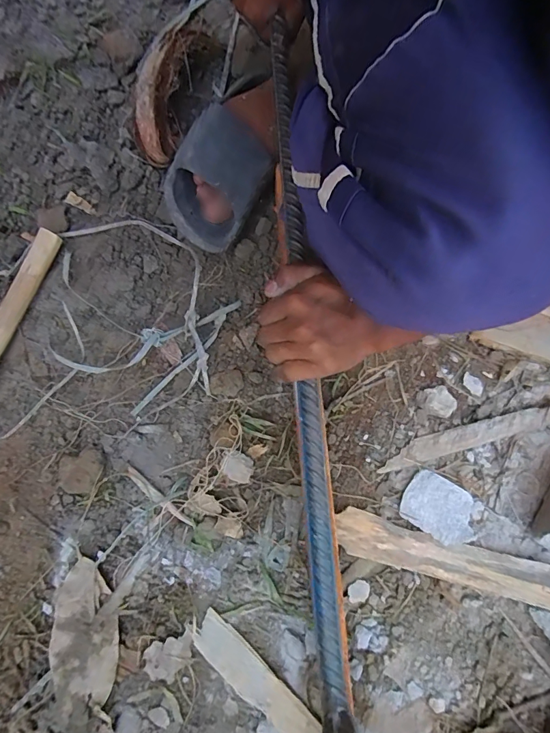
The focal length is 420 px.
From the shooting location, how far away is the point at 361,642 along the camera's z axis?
42.2cm

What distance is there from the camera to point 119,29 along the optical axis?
2.051 ft

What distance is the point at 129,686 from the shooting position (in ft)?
1.392

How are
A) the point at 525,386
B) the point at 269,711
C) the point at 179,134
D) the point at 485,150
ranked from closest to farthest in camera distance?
the point at 485,150
the point at 269,711
the point at 525,386
the point at 179,134

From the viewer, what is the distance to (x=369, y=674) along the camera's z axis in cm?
41.4

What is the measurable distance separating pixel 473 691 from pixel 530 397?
1.002 feet

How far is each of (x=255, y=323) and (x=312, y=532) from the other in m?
0.259

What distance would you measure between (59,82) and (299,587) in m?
0.748

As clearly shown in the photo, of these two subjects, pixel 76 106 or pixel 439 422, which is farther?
pixel 76 106

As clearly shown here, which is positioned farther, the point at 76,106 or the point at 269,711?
the point at 76,106

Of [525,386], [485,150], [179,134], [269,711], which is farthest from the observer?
[179,134]

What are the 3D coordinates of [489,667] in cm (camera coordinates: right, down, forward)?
(20.7, 29.1, 40.7)

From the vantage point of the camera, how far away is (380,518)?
0.456 meters

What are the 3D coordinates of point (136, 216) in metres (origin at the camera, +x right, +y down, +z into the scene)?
(-0.181, -0.195, 0.548)

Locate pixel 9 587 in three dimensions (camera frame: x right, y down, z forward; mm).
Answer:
(-294, 244, 466)

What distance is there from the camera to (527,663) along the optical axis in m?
0.409

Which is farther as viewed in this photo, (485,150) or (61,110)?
(61,110)

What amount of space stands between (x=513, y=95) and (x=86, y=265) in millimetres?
478

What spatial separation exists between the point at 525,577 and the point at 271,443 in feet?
0.950

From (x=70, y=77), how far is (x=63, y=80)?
0.011 m

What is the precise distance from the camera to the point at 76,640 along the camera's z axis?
1.407ft

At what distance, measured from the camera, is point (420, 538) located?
445mm

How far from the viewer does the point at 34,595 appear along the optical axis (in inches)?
17.96
